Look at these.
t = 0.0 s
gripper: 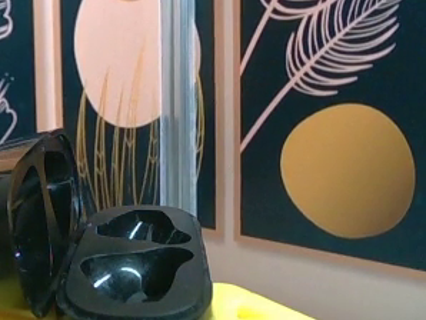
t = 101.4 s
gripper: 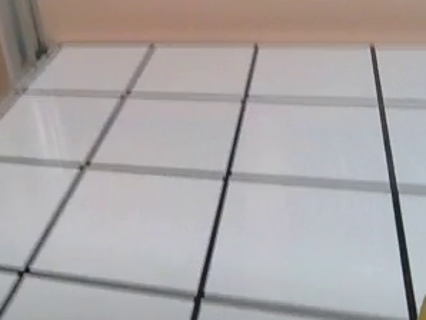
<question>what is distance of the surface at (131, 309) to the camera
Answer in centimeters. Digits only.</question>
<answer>29.0</answer>
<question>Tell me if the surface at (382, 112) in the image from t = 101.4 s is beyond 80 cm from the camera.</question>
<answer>no</answer>
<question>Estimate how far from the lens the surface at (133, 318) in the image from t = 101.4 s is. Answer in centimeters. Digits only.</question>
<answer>28.6</answer>
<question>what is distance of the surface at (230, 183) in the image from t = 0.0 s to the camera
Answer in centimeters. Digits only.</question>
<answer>87.8</answer>
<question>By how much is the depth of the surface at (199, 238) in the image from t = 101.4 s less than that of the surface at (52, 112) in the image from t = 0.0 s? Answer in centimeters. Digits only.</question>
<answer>34.9</answer>
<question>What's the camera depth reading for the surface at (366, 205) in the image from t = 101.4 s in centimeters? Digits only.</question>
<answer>34.8</answer>
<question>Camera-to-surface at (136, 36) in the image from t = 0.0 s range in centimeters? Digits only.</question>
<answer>80.8</answer>
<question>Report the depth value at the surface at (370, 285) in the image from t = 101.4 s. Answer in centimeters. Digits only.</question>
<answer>30.0</answer>
